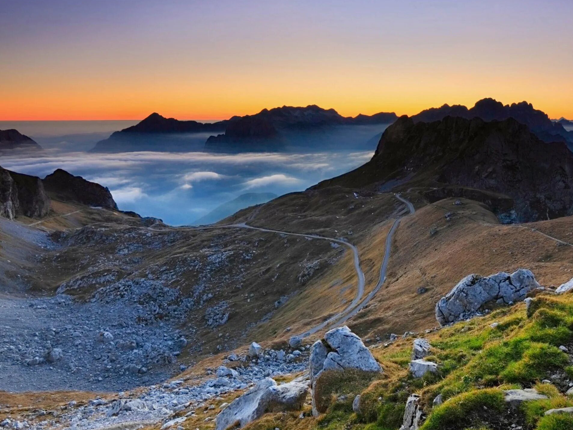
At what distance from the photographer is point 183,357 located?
205 ft

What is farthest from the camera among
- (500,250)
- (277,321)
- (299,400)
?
(277,321)

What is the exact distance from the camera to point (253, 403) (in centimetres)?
2018

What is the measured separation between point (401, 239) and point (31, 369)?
186 ft

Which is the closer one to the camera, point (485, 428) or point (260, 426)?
point (485, 428)

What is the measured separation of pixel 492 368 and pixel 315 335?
32.6 meters

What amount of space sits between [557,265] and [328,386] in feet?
96.6

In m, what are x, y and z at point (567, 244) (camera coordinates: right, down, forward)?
(29.16, 3.09, 41.80)

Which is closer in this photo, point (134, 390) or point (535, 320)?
point (535, 320)

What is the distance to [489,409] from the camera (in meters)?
10.6

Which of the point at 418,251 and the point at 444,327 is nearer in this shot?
the point at 444,327

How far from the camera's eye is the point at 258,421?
1832cm

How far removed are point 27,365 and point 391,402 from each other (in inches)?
2326

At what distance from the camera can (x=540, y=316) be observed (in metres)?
15.6

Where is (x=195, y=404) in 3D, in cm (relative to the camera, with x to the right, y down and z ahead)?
(-589, 1260, 2959)

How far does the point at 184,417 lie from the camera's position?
2677 cm

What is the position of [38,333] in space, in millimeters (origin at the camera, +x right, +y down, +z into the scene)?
(-35882, 17538, 69213)

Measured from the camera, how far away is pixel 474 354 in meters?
15.3

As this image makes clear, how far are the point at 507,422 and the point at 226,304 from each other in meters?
71.5

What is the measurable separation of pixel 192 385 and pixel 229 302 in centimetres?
4327

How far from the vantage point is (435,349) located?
16964 mm

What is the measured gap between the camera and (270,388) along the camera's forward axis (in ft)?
66.5

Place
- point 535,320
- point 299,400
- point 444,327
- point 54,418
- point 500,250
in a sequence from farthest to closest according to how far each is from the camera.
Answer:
point 500,250, point 54,418, point 444,327, point 299,400, point 535,320
